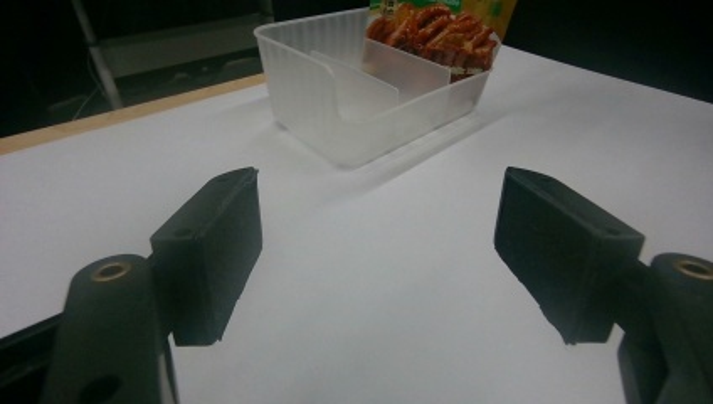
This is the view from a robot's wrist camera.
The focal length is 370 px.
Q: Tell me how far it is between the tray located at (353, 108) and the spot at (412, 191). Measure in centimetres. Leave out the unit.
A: 11.0
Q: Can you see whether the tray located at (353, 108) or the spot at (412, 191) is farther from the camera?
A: tray located at (353, 108)
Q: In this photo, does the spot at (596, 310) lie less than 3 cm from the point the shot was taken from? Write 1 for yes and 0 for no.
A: 0
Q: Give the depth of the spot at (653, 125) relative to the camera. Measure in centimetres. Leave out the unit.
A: 44.3
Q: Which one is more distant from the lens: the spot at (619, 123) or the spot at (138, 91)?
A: spot at (138, 91)
